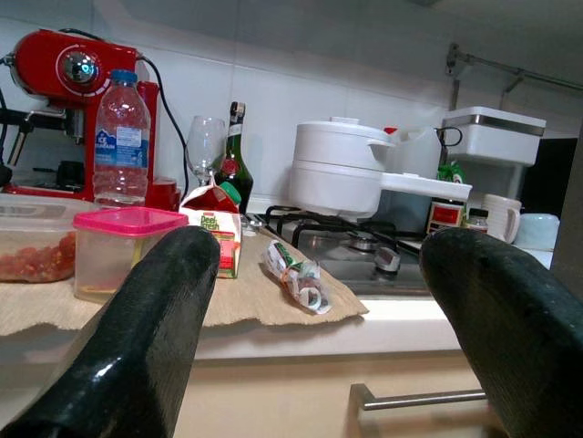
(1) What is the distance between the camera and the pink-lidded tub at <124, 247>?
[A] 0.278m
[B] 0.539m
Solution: A
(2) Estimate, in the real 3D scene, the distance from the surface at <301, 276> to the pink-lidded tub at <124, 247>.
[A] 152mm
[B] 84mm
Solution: A
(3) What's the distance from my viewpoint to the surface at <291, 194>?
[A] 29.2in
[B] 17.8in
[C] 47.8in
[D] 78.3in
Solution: A
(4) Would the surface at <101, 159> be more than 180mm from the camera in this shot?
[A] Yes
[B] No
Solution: A
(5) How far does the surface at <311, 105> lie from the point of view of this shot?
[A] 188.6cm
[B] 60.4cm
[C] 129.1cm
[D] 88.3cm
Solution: D
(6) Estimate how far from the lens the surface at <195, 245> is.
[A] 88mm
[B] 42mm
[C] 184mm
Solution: A
